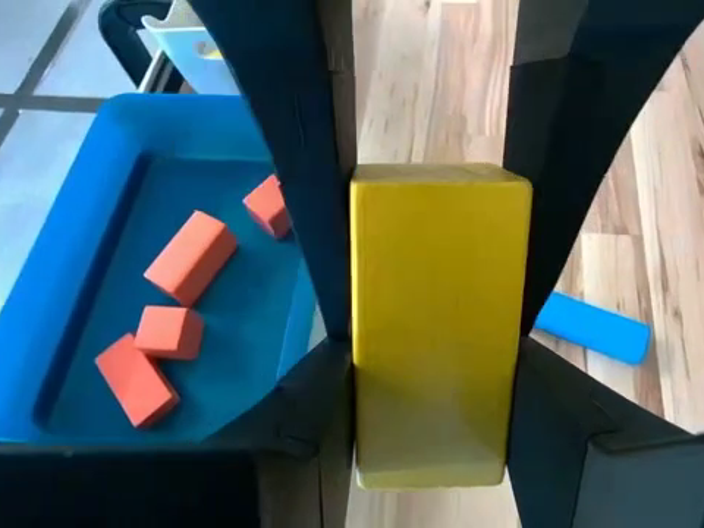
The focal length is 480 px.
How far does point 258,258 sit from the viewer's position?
367 millimetres

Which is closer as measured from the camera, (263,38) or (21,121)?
(263,38)

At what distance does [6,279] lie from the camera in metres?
1.445

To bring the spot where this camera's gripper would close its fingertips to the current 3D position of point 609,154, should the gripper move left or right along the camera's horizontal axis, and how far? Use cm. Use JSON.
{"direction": "right", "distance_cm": 2.7}

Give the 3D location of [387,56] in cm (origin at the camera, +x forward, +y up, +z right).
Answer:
(44.8, 19.6, 3.4)

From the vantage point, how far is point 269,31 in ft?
0.234

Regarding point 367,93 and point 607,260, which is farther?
point 367,93

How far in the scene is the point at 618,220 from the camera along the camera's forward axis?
13.32 inches

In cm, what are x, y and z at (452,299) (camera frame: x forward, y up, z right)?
(8.0, -0.6, 1.7)

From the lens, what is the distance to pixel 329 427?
0.071 metres

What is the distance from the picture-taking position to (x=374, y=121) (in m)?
0.414

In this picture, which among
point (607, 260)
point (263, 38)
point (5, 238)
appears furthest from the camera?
point (5, 238)

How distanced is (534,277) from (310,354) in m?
0.045

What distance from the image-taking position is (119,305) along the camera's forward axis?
367 mm

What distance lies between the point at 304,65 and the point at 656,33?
2.11 inches

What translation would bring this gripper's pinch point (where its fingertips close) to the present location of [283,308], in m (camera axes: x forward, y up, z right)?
(0.237, -0.012, -0.066)

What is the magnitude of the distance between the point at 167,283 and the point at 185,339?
41mm

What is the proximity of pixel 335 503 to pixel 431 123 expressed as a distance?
36.8 centimetres

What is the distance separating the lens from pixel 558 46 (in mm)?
75

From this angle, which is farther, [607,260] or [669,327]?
[607,260]

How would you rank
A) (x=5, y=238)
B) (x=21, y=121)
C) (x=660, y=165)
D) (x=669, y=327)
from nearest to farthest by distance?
(x=669, y=327) → (x=660, y=165) → (x=5, y=238) → (x=21, y=121)

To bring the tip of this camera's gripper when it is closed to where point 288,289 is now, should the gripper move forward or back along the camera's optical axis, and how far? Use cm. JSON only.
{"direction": "forward", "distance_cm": 24.3}

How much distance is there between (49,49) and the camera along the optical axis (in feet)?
6.309

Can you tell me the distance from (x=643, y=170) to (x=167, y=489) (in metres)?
0.407

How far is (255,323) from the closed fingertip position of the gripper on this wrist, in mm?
251

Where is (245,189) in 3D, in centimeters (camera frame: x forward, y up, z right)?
(39.8, 6.1, -8.7)

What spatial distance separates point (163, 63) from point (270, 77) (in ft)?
1.482
